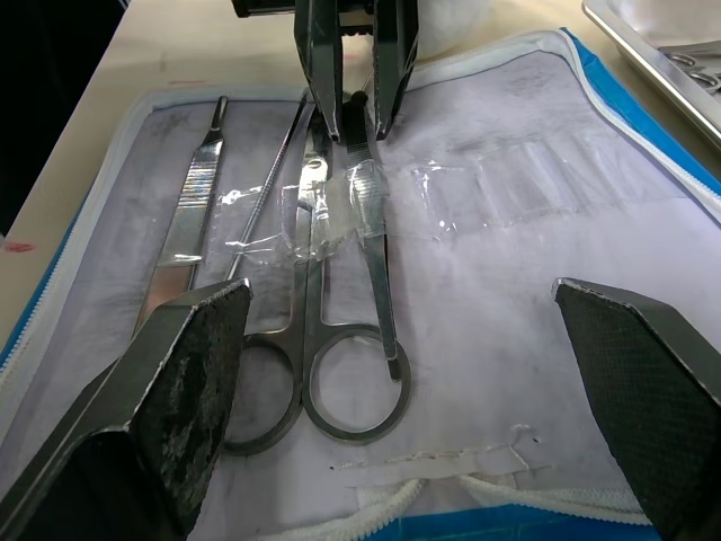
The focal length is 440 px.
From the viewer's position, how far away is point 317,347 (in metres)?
0.100

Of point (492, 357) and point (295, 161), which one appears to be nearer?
point (492, 357)

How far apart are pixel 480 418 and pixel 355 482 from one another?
28 millimetres

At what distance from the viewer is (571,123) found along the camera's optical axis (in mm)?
142

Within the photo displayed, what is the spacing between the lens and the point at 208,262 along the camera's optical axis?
4.57 inches

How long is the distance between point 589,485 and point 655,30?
0.227 meters

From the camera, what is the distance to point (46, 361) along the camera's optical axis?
0.095m

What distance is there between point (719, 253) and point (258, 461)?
0.382 ft

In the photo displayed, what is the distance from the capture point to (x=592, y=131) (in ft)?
0.454

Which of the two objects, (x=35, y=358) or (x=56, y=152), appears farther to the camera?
(x=56, y=152)

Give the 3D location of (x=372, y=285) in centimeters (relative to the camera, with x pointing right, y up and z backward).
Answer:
(0.3, -0.5, -10.8)

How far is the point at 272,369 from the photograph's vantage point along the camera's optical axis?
9.8 centimetres

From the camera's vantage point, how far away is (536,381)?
92mm

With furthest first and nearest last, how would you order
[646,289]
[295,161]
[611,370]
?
[295,161], [646,289], [611,370]

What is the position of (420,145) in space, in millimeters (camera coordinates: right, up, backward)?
(19, 38, -142)

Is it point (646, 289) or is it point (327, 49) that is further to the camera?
point (327, 49)

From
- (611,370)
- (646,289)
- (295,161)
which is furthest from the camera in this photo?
(295,161)

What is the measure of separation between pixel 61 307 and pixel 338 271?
67mm

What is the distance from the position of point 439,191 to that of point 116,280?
9.0cm

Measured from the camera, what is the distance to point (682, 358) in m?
0.061

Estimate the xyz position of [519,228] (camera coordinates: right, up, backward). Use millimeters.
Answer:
(42, 10, -115)

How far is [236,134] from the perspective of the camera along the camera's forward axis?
15.2cm

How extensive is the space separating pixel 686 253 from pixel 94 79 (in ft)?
0.785
